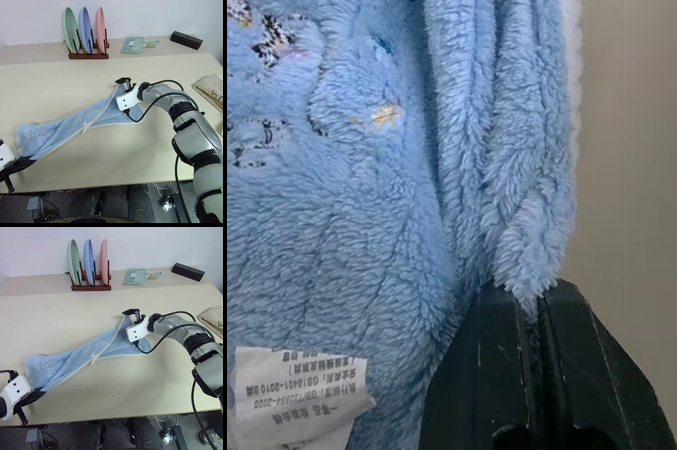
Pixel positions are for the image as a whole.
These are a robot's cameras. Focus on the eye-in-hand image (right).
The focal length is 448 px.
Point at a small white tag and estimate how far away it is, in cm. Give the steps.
Position in the image: (299, 399)
Opposite edges: (235, 399), (365, 411)
Size in pixels = √((365 - 235)² + (411 - 399)²) = 131 px
Real size ≈ 2.3 cm
Depth = focal length · real size / size in pixels = 448 · 2.3 / 131 = 7.9 cm
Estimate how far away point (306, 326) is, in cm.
8.0
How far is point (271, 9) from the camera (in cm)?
9.0
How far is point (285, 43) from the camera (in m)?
0.09
